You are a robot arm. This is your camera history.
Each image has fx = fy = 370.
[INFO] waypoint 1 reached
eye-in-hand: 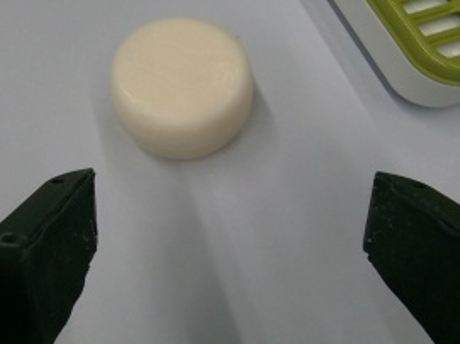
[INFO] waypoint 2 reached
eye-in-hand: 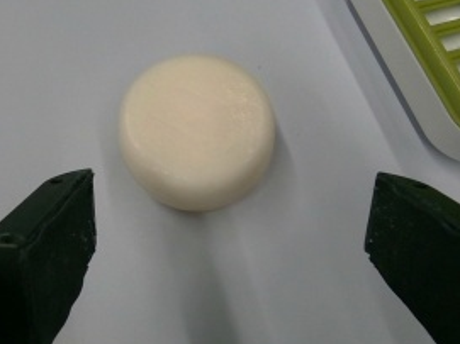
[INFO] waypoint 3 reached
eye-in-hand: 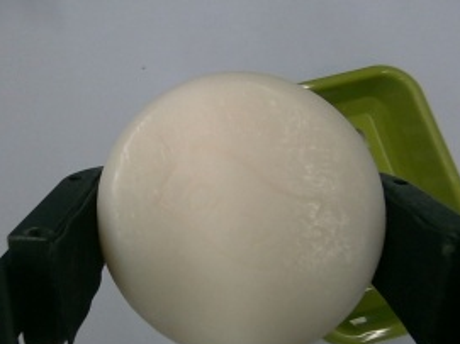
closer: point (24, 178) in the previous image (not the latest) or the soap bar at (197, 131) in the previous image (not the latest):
the soap bar at (197, 131) in the previous image (not the latest)
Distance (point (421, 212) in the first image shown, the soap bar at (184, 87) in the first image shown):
4.0 inches
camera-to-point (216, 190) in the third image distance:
2.8 inches
